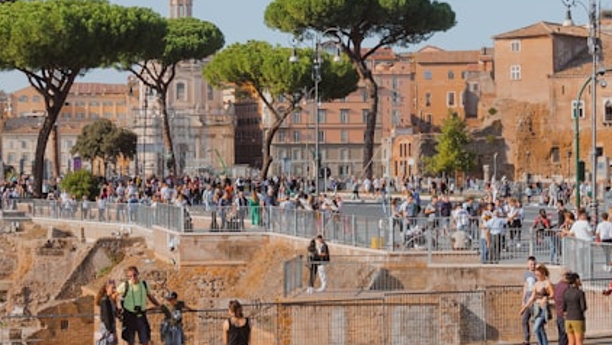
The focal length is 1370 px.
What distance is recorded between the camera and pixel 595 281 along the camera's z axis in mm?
19769

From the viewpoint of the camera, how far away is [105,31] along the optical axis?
56606mm

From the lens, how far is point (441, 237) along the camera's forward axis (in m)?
26.1

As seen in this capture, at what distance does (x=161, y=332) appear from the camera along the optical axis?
16.2 meters

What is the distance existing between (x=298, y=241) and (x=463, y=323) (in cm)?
1481

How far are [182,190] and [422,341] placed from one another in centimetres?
2907

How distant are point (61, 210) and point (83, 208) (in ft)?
6.02

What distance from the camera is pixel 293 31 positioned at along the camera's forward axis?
65.0 metres

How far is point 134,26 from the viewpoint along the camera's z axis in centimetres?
5841

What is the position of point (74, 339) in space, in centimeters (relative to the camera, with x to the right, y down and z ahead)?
(-370, 268, 2239)

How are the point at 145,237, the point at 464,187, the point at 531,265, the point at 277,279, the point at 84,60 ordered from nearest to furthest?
the point at 531,265, the point at 277,279, the point at 145,237, the point at 84,60, the point at 464,187

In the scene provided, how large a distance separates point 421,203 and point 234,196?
5.74 meters

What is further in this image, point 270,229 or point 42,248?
point 42,248

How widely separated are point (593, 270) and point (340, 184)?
5128 cm

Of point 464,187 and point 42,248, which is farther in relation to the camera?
point 464,187

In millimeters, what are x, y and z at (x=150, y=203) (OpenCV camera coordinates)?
(-4468, 889, 39823)

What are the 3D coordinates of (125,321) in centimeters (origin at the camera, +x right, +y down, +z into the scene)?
(-198, 163, 1532)

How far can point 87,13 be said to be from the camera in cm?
5653

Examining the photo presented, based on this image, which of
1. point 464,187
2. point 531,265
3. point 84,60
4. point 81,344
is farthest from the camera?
point 464,187

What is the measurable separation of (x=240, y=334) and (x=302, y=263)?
1208 centimetres

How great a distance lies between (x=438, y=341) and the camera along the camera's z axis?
16.7 m

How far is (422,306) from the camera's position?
16.6 metres
